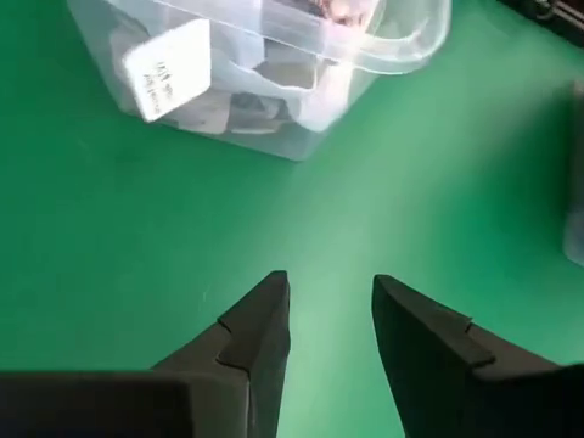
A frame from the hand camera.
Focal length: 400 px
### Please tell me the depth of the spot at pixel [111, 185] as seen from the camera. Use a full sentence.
The estimated depth of the spot at pixel [111, 185] from the camera is 10.4 inches.

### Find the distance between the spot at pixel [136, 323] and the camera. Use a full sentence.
Measured from the camera, the spot at pixel [136, 323] is 9.6 inches away.

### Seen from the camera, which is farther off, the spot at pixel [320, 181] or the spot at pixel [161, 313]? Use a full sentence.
Of the spot at pixel [320, 181] and the spot at pixel [161, 313], the camera is farther from the spot at pixel [320, 181].

